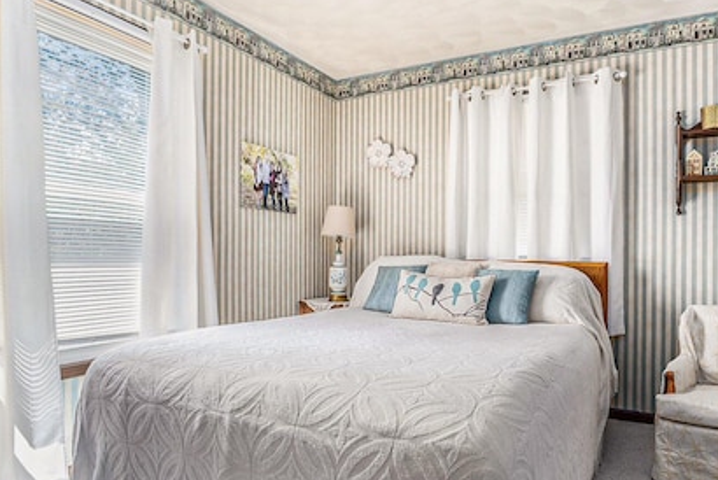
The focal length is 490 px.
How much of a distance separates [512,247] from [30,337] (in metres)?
2.78

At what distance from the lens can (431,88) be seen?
389cm

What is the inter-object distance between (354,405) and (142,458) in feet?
2.68

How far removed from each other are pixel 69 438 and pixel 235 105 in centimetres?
214

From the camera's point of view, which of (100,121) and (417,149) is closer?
(100,121)

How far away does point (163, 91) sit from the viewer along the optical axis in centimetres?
289

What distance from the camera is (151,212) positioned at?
9.17 ft

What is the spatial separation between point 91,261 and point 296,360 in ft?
5.16

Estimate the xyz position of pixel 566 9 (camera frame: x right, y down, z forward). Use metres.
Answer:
(1.29, -1.41, 2.98)

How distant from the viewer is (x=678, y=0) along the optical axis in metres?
2.81

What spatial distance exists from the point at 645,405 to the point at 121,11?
3848mm

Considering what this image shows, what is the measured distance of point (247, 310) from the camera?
11.5 feet

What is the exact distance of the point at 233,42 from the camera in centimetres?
341

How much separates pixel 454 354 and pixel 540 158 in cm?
215

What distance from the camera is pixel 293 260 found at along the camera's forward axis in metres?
3.93

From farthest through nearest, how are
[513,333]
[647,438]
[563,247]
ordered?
[563,247] > [647,438] > [513,333]

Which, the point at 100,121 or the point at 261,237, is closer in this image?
the point at 100,121

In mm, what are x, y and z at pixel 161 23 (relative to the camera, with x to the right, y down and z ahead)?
(-1045, -1168, 2901)

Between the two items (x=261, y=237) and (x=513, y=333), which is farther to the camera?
(x=261, y=237)

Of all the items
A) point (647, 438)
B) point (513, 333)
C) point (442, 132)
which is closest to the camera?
point (513, 333)

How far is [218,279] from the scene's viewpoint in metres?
3.26

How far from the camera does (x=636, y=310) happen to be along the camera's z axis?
3070mm

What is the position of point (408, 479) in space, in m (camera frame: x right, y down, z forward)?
(0.12, 0.55, 1.10)
